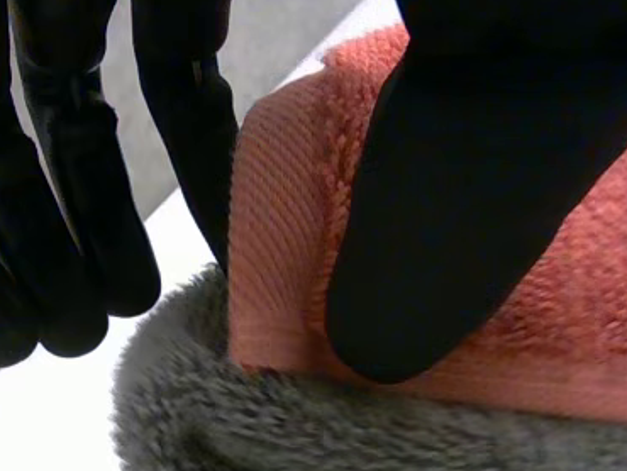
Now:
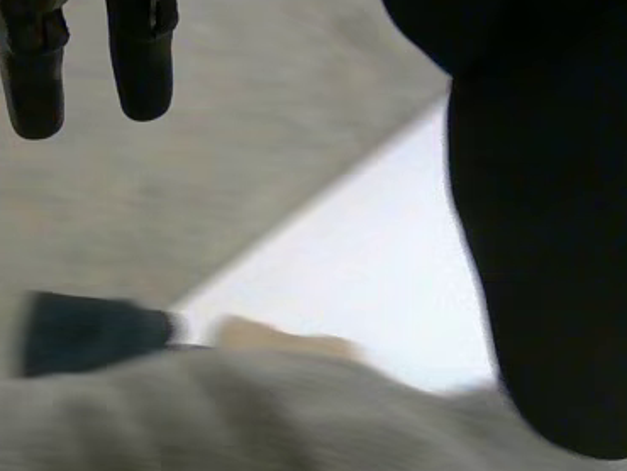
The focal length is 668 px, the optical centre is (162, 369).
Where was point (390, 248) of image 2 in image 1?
[67, 383]
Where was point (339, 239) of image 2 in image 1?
[38, 375]
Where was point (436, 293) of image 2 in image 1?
[83, 431]
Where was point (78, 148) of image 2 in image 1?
out of view
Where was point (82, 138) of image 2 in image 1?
out of view
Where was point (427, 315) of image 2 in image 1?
[74, 455]
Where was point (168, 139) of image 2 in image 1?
out of view
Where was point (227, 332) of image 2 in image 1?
out of view
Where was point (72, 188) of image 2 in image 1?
out of view
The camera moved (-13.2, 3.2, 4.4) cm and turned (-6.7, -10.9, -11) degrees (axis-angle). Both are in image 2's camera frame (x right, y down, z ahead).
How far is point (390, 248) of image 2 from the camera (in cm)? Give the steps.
Same point in image 1: (67, 383)
Lens distortion: small
Corrected for the turn = (67, 383) rotated by (6.7, 10.9, 11) degrees = (201, 299)
Disparity in x = 201 − 390 = -189 px
Pixels from centre = 201 − 162 = 39 px
Depth = (focal length × move right − pixels from centre × move ahead) ÷ disparity = (668 × (-13.2) − 39 × 4.4) ÷ (-189) = (-8817.6 − 171.6) ÷ (-189) = -8989.2 ÷ (-189) = 47.6 cm
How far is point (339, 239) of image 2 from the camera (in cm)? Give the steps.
Same point in image 1: (38, 375)
Lens distortion: small
Corrected for the turn = (38, 375) rotated by (6.7, 10.9, 11) degrees = (174, 286)
Disparity in x = 174 − 339 = -165 px
Pixels from centre = 174 − 162 = 12 px
Depth = (focal length × move right − pixels from centre × move ahead) ÷ disparity = (668 × (-13.2) − 12 × 4.4) ÷ (-165) = (-8817.6 − 52.8) ÷ (-165) = -8870.4 ÷ (-165) = 53.8 cm
